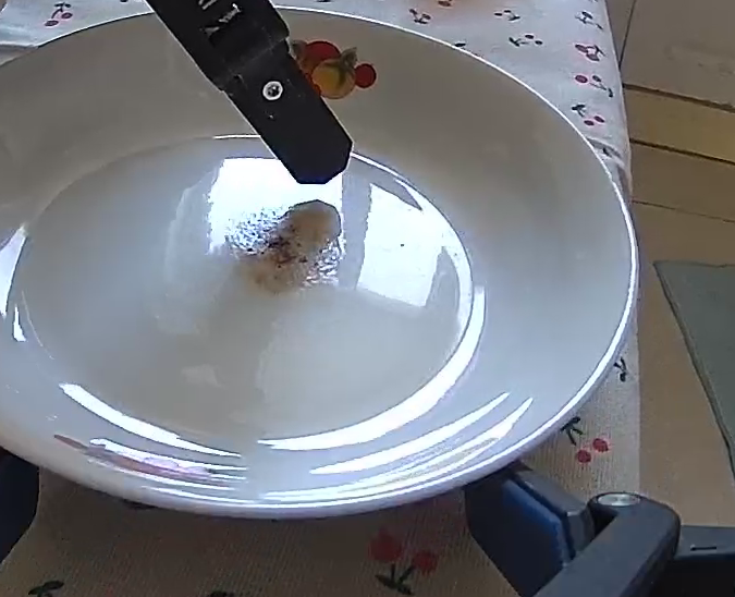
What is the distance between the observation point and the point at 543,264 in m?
0.18

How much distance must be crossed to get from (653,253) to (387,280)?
1.00 meters

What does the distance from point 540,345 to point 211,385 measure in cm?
6.5

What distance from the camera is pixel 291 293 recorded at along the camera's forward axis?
0.569 feet

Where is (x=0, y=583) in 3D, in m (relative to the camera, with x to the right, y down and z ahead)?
(-0.071, 0.058, 0.143)

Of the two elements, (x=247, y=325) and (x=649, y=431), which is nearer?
(x=247, y=325)

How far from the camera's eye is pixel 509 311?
0.17 m

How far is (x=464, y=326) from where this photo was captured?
0.564 ft

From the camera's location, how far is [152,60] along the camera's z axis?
8.11 inches

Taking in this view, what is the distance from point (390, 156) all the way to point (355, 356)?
0.07 m

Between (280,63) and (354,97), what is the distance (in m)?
0.06

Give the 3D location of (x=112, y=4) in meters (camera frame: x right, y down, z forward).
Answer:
(-0.112, -0.132, 0.335)

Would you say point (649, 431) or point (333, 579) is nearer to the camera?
point (333, 579)

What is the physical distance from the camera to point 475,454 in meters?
0.13

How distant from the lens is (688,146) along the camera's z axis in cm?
128.0

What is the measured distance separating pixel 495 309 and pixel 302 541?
0.207 ft

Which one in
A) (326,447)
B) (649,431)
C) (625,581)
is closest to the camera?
(625,581)

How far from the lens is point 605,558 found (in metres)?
0.08

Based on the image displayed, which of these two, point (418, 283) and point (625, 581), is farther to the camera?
point (418, 283)

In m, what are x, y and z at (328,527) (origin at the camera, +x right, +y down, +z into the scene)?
(-0.007, 0.046, 0.161)

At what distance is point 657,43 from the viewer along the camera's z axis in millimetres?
1183

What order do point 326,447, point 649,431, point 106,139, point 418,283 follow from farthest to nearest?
point 649,431, point 106,139, point 418,283, point 326,447

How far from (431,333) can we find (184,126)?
0.09 meters
